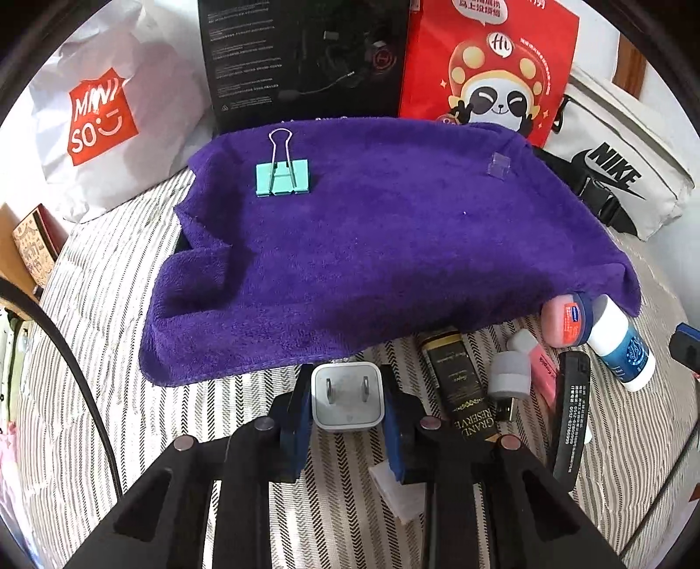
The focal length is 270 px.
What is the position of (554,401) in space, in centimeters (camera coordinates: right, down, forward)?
(11.5, 5.4, 10.7)

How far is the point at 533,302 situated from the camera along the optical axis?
127 millimetres

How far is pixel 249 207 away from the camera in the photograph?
7.21 inches

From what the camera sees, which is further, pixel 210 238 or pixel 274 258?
pixel 274 258

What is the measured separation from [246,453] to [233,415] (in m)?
0.059

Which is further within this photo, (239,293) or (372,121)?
(372,121)

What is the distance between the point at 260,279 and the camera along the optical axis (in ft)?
0.491

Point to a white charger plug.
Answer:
(346, 405)

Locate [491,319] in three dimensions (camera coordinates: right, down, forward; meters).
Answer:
(0.080, 0.009, 0.132)

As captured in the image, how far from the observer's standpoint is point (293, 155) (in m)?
0.217

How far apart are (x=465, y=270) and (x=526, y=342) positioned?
60 mm

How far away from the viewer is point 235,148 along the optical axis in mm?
199

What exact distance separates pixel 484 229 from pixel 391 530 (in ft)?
0.662

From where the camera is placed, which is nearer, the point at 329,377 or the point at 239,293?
the point at 329,377

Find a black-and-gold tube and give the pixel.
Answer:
(459, 385)

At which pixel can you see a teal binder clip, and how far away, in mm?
(284, 177), 185 mm

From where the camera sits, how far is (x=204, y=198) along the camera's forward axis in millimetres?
148

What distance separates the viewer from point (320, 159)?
220mm

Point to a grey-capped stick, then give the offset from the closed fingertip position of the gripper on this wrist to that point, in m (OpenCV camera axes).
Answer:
(507, 376), offset (0.076, -0.001, -0.025)

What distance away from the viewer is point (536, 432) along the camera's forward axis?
0.349 ft

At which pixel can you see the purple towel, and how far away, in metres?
(372, 244), 0.165 metres

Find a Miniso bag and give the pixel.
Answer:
(101, 118)

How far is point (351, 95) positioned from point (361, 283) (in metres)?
0.225
